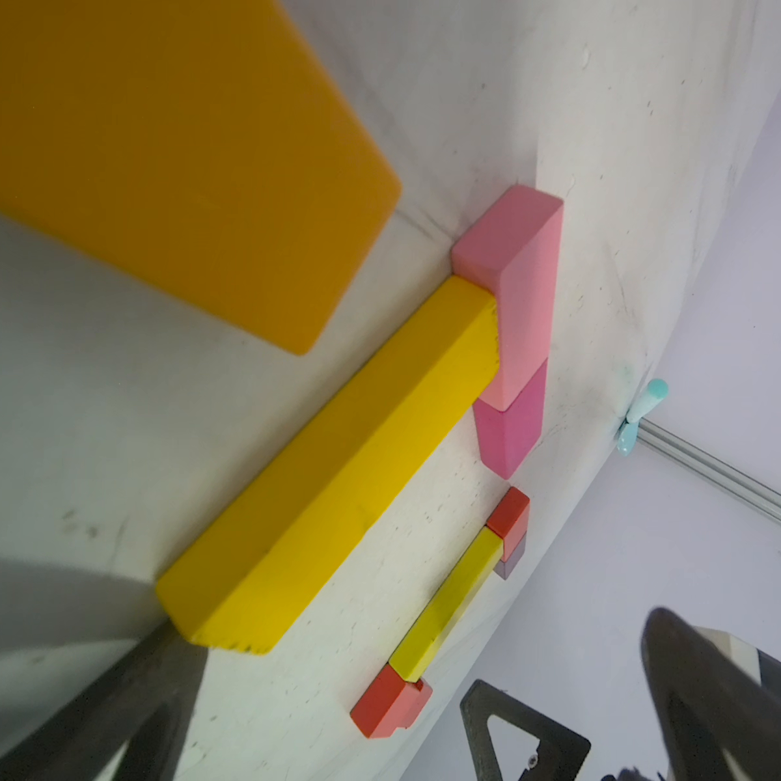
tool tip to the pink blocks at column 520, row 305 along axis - 5.2 cm
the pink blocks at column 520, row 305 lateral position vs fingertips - 2.5 cm right
